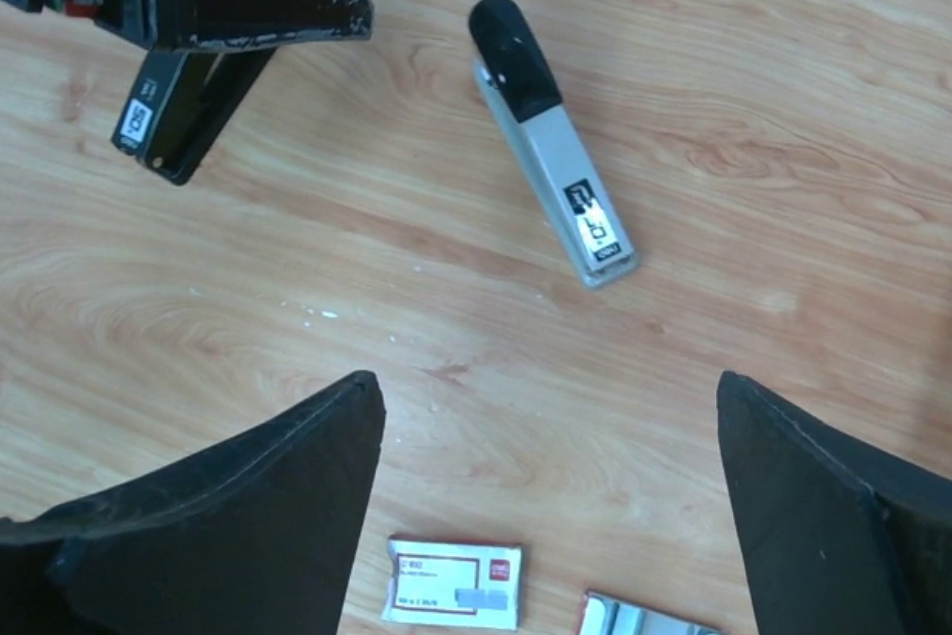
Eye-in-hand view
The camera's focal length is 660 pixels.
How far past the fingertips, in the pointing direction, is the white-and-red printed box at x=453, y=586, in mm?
22

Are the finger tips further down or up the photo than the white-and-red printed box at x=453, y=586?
up

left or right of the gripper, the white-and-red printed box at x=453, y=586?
left

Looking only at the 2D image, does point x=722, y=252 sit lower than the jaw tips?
no

